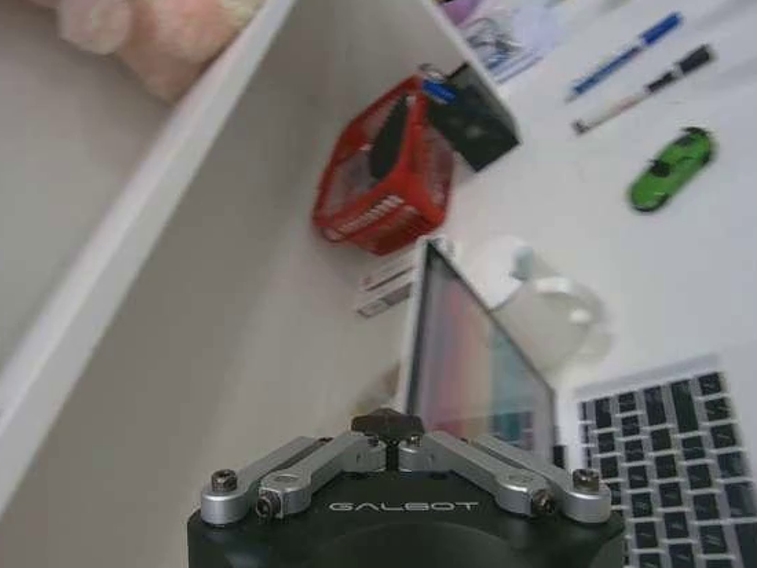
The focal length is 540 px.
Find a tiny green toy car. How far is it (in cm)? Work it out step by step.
Position in the image: (688, 154)
Opposite edges: (658, 156), (684, 184)
Size in pixels = sqrt((684 - 658)^2 + (184 - 156)^2) = 38 px
Actual size ≈ 3.4 cm
Distance = focal length * actual size / size in pixels = 540 * 3.4 / 38 = 48.3 cm
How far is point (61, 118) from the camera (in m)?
0.559
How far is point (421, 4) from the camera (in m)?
0.723
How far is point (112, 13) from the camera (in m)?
0.489
